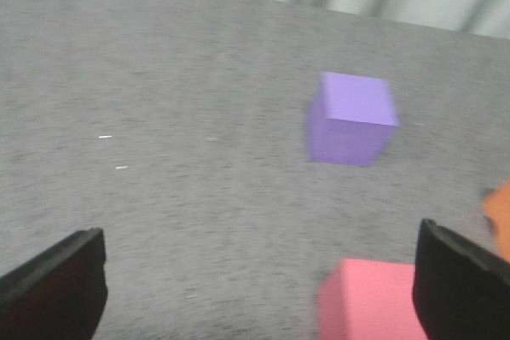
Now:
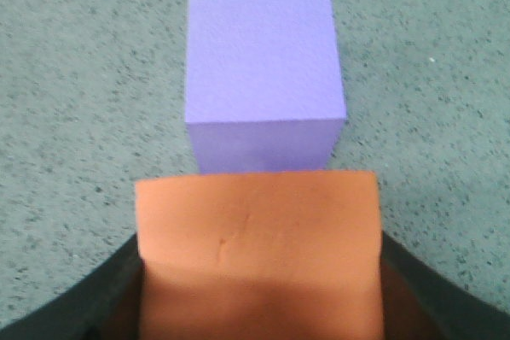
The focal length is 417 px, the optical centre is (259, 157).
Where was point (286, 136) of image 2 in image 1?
[368, 134]
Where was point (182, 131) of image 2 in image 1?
[298, 138]
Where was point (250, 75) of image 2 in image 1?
[355, 105]
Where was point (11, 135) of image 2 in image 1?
[209, 127]
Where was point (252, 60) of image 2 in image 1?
[355, 99]
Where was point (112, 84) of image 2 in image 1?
[260, 111]
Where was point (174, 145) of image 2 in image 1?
[294, 144]
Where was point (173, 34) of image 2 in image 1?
[289, 93]
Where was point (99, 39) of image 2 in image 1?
[250, 90]
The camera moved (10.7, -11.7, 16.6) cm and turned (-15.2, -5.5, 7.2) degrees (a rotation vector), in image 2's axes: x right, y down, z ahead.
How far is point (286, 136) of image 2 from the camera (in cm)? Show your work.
Match in image 1: (368, 134)
Lens distortion: small
Without the rotation = (368, 134) rotated by (15.2, 5.5, -7.2) degrees = (408, -2)
Shift in y = -2 - 136 = -138 px
Pixels from centre = -2 - 157 = -159 px
Depth = (focal length * move down - pixels from centre * move ahead) / shift = (417 * (-11.7) - (-159) * 16.6) / (-138) = (-4878.9 - (-2639.4)) / (-138) = -2239.5 / (-138) = 16.2 cm
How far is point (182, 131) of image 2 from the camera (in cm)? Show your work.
Match in image 1: (298, 138)
Lens distortion: small
Without the rotation = (298, 138) rotated by (15.2, 5.5, -7.2) degrees = (332, 14)
Shift in x = 332 - 182 = 150 px
Pixels from centre = 332 - 259 = 73 px
Depth = (focal length * move right - pixels from centre * move ahead) / shift = (417 * 10.7 - 73 * 16.6) / 150 = (4461.9 - 1211.8) / 150 = 3250.1 / 150 = 21.7 cm
